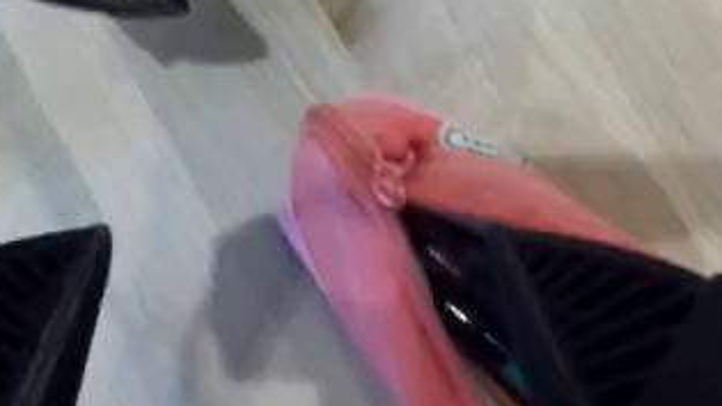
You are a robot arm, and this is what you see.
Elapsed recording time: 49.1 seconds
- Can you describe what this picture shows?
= A blurry close-up shows black ridged gripper fingers beside a pinkish-red soft item with a small knotted loop, over a pale surface with wood-like streaks.
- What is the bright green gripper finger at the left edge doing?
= The gripper finger at the left edge is black, not green, and it isn't touching anything that can be seen.
- Quick one: depth of the spot at <145, 1>? In inches, please. No need to be exact. Number only.
= 10
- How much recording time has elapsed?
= The elapsed recording time is 49.1 seconds.
- Determine whether the spot at <221, 216> is positioned at a distance of less than 23 in from the camera.
= Yes.
- What distance separates the bag at <404, 301> from the camera? In inches, please. No need to be exact. Number only.
= 11
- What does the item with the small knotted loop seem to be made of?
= It seems to be made of fabric.
